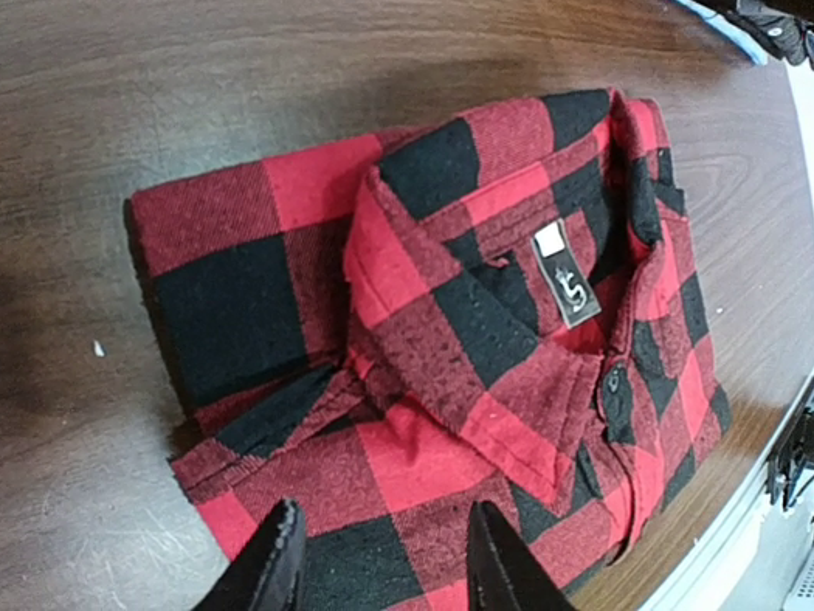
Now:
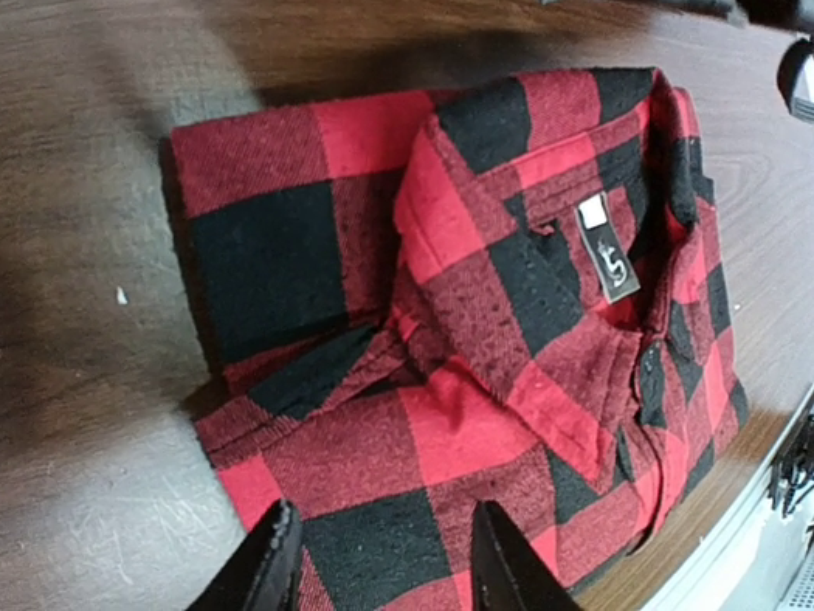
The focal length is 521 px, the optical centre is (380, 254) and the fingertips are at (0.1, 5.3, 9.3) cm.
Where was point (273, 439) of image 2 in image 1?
[241, 476]
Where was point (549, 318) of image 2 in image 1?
[501, 351]
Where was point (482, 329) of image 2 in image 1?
[433, 367]
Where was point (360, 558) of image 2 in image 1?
[333, 581]
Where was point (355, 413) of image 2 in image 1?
[316, 450]
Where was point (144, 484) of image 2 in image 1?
[131, 518]
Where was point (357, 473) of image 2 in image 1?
[323, 504]
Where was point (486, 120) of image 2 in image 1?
[430, 163]
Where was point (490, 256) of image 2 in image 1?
[435, 299]
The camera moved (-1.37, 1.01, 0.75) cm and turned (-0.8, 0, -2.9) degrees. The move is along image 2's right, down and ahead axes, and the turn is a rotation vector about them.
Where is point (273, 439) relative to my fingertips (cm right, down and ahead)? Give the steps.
In image 1: (241, 476)
Lens distortion: too large to triangulate
Depth by eye ≈ 12.3 cm
Right of the camera ≈ -2.7 cm
Down from the camera ≈ 4.6 cm
From the fingertips = (right, down, depth) - fingertips = (-2.7, 4.6, 12.3) - (0.1, 5.3, 9.3) = (-2.8, -0.7, 3.0) cm
Would closing now pinch that exact spot? no
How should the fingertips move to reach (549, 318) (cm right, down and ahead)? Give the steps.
In image 1: (501, 351)
Lens distortion: small
With the camera's turn undone = (501, 351) rotated by (0.8, 0, 2.9) degrees = (496, 349)
Disparity in x = 496 - 549 = -53 px
Pixels from centre = 496 - 380 = 116 px
Depth = (focal length * move right - pixels from centre * move ahead) / disparity = (521 * (-1.37) - 116 * 0.75) / (-53) = (-713.77 - 87) / (-53) = -800.77 / (-53) = 15.1 cm
Right of the camera ≈ 5.1 cm
Down from the camera ≈ 1.9 cm
From the fingertips = (right, down, depth) - fingertips = (5.1, 1.9, 15.1) - (0.1, 5.3, 9.3) = (5.0, -3.4, 5.8) cm
Would closing now pinch that exact spot? no
